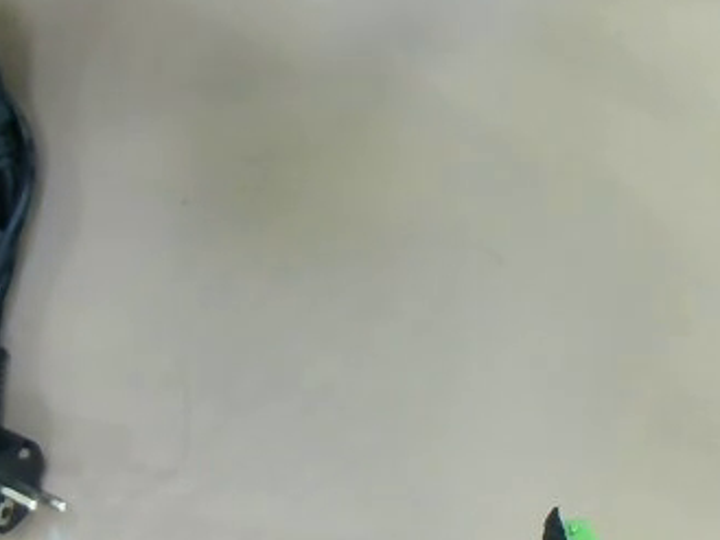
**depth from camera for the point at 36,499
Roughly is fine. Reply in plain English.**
Roughly 10 inches.

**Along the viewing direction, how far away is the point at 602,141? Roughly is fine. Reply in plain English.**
12 inches from the camera.

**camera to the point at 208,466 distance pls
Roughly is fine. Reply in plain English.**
Roughly 11 inches.

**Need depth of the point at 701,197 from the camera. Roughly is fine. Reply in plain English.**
Looks like 12 inches.

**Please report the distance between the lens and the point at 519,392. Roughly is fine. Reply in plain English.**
The point at 519,392 sits about 12 inches away.

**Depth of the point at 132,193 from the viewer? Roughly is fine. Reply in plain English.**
Close to 12 inches.

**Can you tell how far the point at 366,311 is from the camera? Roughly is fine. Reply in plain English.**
Around 12 inches.

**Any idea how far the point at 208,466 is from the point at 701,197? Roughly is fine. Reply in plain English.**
~9 inches

